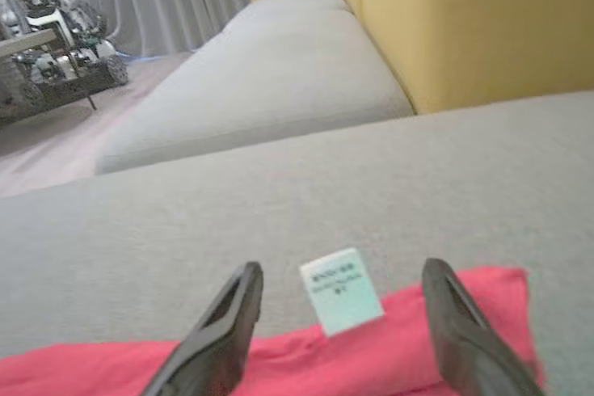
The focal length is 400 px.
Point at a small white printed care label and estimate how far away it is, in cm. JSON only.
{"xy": [344, 297], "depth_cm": 16.1}
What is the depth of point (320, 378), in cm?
15.8
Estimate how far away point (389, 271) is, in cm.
23.7
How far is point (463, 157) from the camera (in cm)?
33.4
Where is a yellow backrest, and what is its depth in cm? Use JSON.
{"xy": [502, 1], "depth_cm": 49.6}
